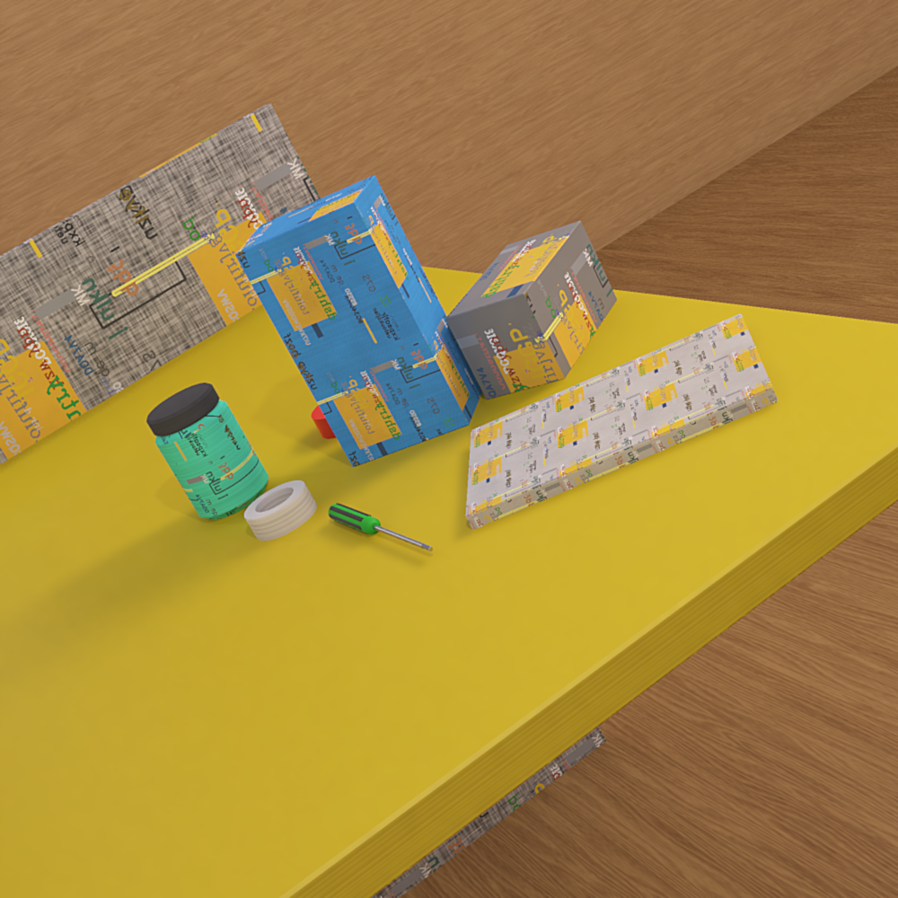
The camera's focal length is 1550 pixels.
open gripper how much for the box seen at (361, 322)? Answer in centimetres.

I'd estimate 11.5 centimeters.

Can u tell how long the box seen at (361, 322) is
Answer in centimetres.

19.4 centimeters or so.

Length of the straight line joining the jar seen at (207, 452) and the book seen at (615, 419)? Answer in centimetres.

Approximately 35.0 centimeters.

